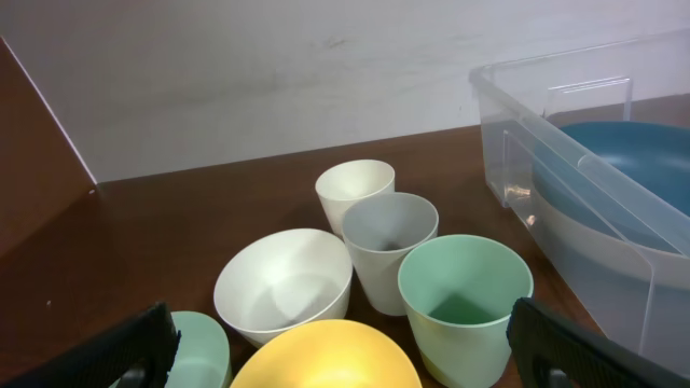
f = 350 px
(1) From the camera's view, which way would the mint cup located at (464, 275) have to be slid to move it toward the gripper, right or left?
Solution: left
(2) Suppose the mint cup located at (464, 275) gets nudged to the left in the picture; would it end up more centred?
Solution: yes
